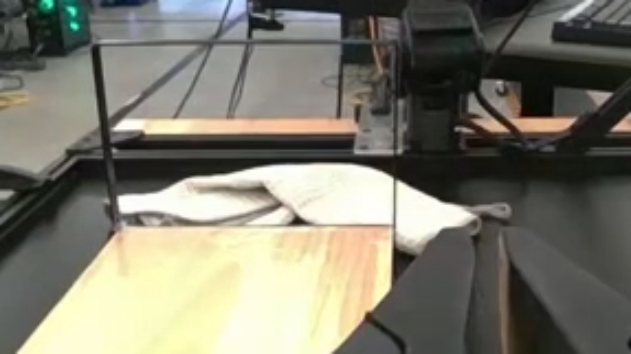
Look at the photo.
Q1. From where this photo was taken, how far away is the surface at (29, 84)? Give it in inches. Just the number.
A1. 172.2

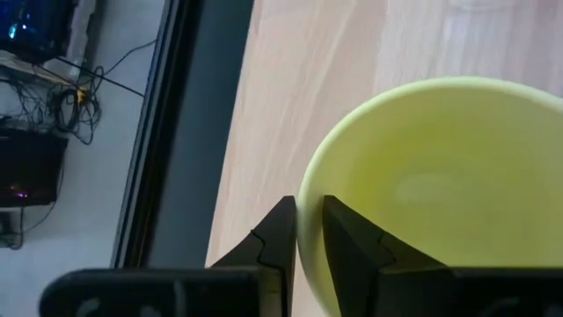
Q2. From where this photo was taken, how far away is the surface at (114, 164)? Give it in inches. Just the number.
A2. 63.7

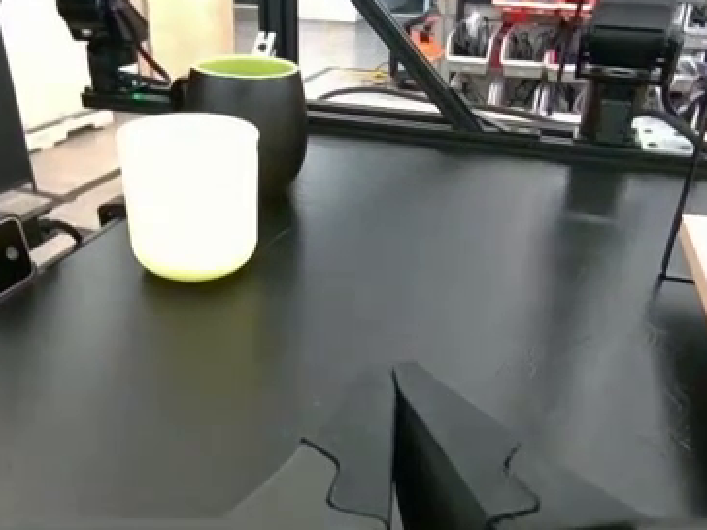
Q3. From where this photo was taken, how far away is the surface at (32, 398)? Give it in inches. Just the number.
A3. 11.9

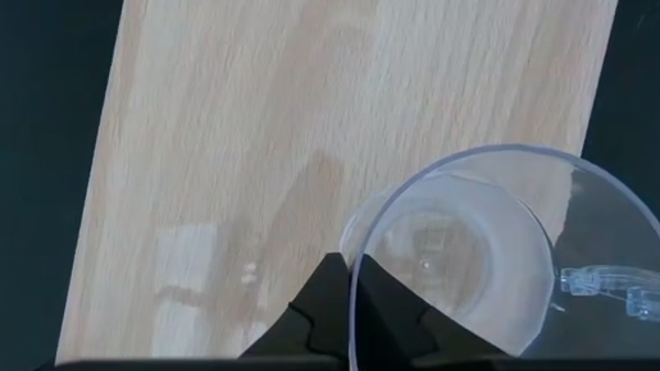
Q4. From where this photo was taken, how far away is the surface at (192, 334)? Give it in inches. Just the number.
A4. 7.0

